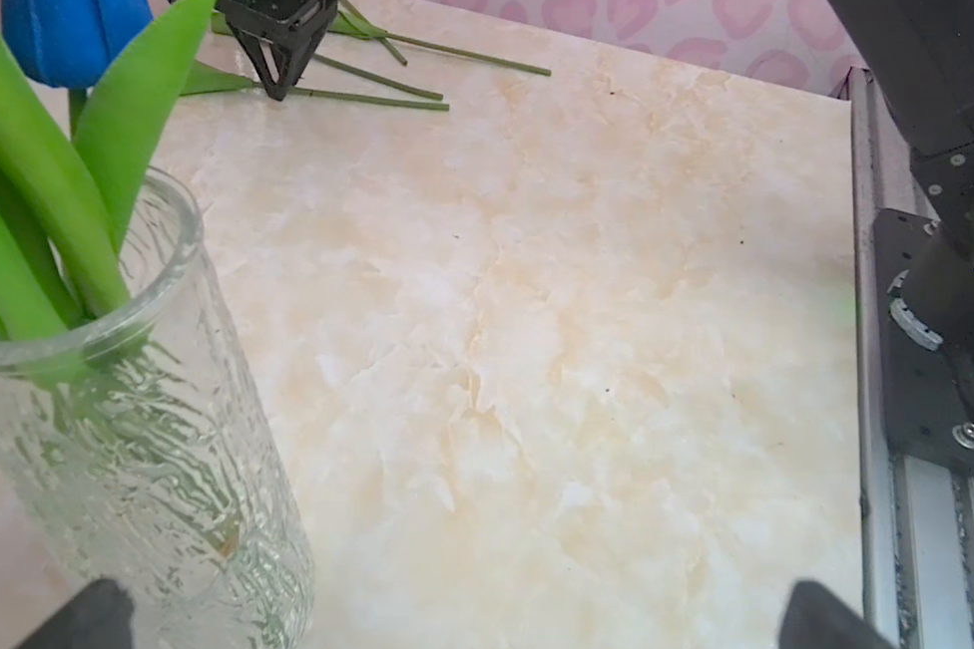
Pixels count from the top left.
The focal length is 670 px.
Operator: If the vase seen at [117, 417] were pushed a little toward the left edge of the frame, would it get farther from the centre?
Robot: yes
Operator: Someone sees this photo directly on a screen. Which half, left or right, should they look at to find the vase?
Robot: left
